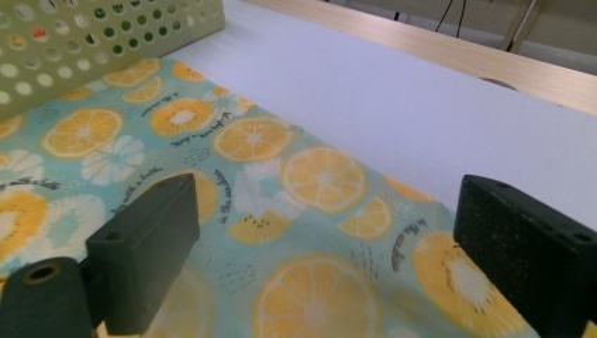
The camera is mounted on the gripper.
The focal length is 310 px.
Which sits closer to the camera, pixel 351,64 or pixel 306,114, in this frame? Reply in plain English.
It's pixel 306,114.

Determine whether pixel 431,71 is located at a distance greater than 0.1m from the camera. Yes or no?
yes

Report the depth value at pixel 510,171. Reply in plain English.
Depth: 0.185m.

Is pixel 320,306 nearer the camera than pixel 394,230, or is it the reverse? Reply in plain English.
That would be pixel 320,306.

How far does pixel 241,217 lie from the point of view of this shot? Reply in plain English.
Approximately 0.162m.

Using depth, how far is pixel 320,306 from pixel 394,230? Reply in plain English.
Roughly 0.052m.

